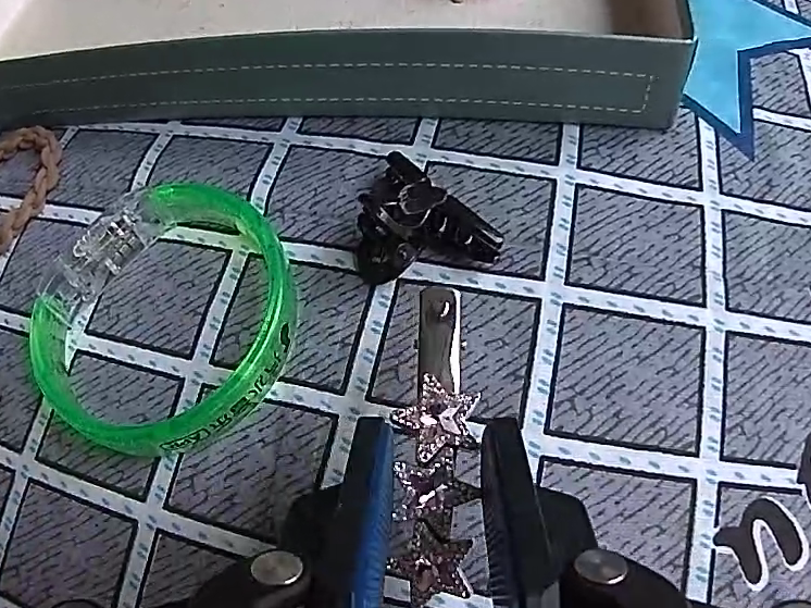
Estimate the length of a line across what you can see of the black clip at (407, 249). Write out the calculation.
Real size ≈ 2.8 cm
Edge pixels: (381, 283), (452, 196)
Apparent size = √((452 − 381)² + (283 − 196)²) = 112 px
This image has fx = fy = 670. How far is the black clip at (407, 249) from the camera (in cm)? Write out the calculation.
Depth = focal length × real size / apparent size = 670 × 2.8 / 112 = 16.7 cm
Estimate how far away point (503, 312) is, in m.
0.17
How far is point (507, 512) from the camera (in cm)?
9.2
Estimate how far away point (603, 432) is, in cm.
15.0
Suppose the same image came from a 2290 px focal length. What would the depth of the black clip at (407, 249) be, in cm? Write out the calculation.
Depth = focal length × real size / apparent size = 2290 × 2.8 / 112 = 57.2 cm
